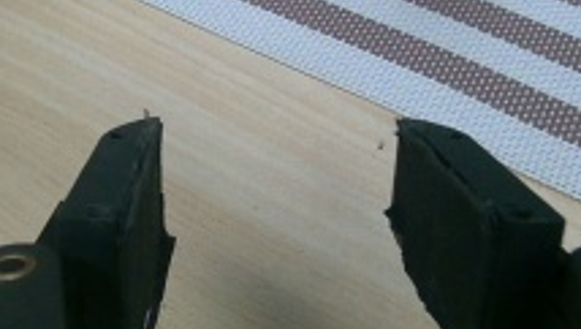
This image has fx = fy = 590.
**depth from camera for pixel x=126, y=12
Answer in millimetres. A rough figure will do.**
170 mm.

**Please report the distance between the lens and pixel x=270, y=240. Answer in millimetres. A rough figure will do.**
143 mm.

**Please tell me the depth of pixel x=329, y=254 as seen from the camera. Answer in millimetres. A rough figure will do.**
143 mm.

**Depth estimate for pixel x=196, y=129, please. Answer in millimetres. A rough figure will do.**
155 mm.

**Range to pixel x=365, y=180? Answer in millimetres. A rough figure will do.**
151 mm.

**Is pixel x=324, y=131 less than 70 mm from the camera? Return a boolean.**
False

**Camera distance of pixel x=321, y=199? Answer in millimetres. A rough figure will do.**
148 mm.

